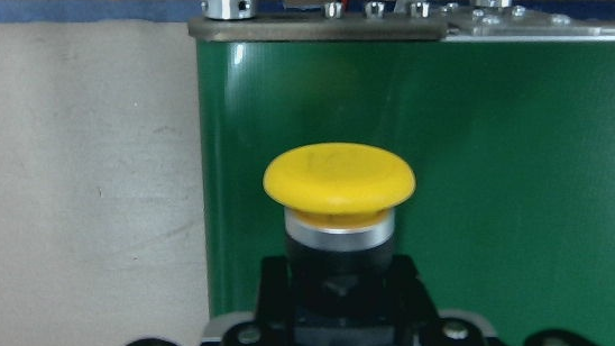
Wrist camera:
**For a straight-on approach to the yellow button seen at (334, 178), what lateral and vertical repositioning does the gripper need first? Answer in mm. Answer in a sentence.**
Jog 2 mm to the left and 40 mm up.

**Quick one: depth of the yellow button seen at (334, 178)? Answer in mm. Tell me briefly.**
134 mm or so.

